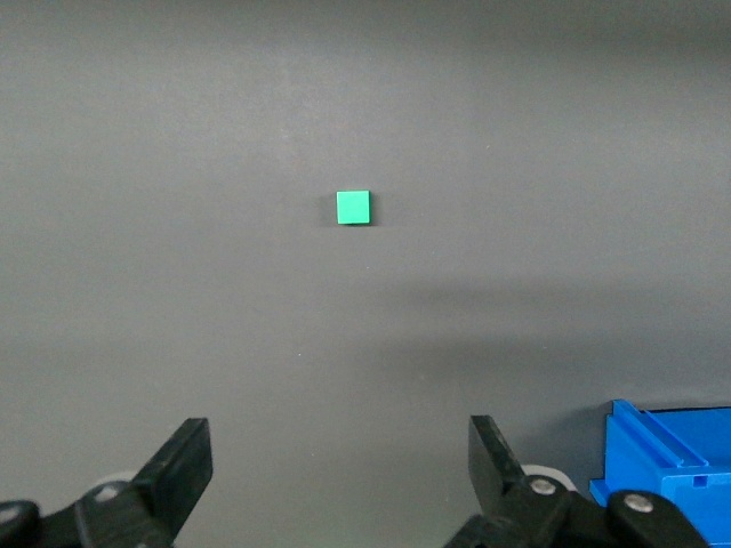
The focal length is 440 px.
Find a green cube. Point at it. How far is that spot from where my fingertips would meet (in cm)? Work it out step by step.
Where the fingertips would meet: at (341, 446), depth ≈ 16.4 cm
Green cube: at (355, 206), depth ≈ 49.5 cm
Forward = object depth − fingertip depth = 49.5 − 16.4 = 33.1 cm
Right of the fingertips ≈ -0.5 cm
Down from the fingertips ≈ -14.4 cm
Straight-line distance = √(forward² + right² + down²) = √(33.1² + (-0.5)² + (-14.4)²) = 36.1 cm
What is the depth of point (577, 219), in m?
0.518
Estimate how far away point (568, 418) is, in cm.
56.8
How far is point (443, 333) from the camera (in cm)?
55.1
